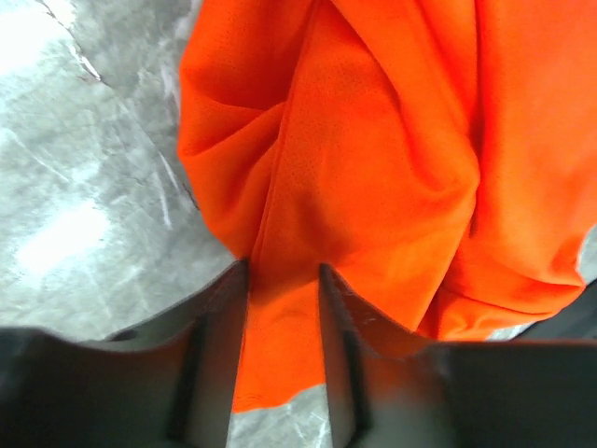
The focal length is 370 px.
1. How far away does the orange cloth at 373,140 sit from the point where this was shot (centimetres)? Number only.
12.3
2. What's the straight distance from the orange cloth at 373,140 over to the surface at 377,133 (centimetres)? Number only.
0.3
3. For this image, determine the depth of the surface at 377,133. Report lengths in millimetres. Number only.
122
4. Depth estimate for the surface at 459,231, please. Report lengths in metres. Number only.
0.145
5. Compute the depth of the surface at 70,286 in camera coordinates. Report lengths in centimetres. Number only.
14.4
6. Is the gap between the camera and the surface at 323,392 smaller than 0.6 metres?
yes
